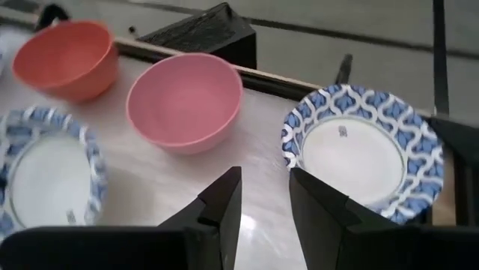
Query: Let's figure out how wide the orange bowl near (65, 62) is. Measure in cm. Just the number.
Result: 16
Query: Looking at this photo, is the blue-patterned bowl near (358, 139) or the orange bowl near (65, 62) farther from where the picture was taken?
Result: orange bowl
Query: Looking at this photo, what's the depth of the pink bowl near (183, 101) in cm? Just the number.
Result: 37
